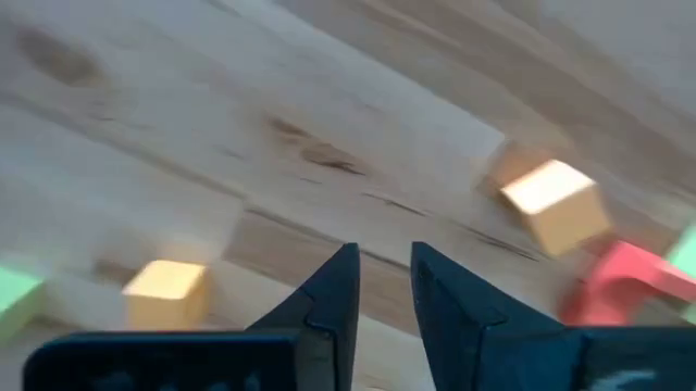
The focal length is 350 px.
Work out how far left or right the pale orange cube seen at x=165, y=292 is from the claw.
To line the gripper up with the pale orange cube seen at x=165, y=292, it needs to move 4.3 inches to the left.
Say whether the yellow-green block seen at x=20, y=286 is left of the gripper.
yes
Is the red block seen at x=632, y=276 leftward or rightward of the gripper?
In this image, the red block seen at x=632, y=276 sits on the gripper's right.
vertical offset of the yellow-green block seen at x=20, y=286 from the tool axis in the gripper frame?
The TCP, moving up or down in the gripper's own frame to center on the yellow-green block seen at x=20, y=286, needs to go 2.4 inches down.
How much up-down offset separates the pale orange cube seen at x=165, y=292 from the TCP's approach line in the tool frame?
Seen from the wrist camera, the pale orange cube seen at x=165, y=292 sits off the gripper axis vertically, at 2.2 inches down.
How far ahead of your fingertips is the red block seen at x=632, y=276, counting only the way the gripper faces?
Only counting the approach direction, the red block seen at x=632, y=276 is forward of the fingertip plane by 2.6 inches.
